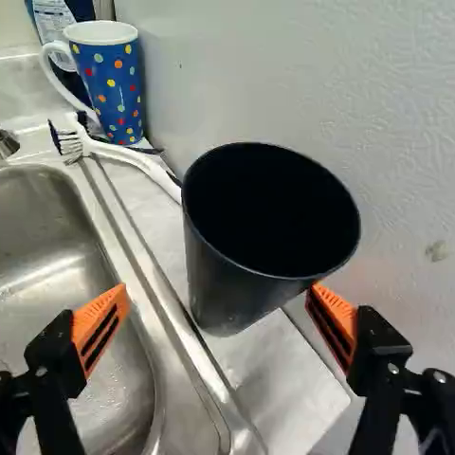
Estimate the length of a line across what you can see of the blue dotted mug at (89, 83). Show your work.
Physical size: about 12.4 cm
Edges: (53, 86), (139, 81)
Size in pixels = sqrt((139 - 53)^2 + (86 - 81)^2) = 86 px
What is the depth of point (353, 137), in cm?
12.7
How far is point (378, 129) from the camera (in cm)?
11.5
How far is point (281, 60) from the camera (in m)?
0.15
